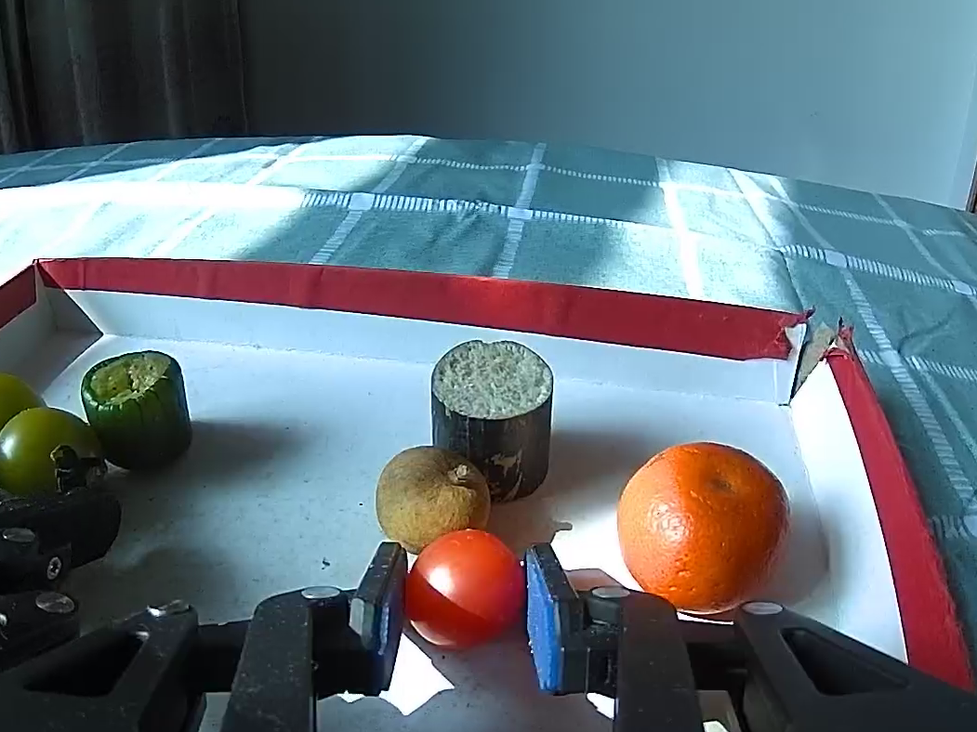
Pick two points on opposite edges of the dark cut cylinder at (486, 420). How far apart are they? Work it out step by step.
Actual size ≈ 3.1 cm
Endpoints: (431, 417), (551, 424)
Apparent size = √((551 − 431)² + (424 − 417)²) = 120 px
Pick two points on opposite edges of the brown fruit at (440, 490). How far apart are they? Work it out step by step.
Actual size ≈ 2.9 cm
Endpoints: (375, 514), (483, 475)
Apparent size = √((483 − 375)² + (514 − 475)²) = 115 px
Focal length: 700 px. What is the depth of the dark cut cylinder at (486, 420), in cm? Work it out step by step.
Depth = focal length × actual size ÷ apparent size = 700 × 3.1 ÷ 120 = 18.1 cm
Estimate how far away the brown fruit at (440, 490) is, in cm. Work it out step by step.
Depth = focal length × actual size ÷ apparent size = 700 × 2.9 ÷ 115 = 17.7 cm
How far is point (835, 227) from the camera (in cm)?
39.5
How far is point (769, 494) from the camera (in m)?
0.155
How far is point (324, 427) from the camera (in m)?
0.221
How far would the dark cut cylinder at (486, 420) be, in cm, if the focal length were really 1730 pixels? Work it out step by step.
Depth = focal length × actual size ÷ apparent size = 1730 × 3.1 ÷ 120 = 44.7 cm
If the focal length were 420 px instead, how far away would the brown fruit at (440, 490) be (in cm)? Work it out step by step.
Depth = focal length × actual size ÷ apparent size = 420 × 2.9 ÷ 115 = 10.6 cm
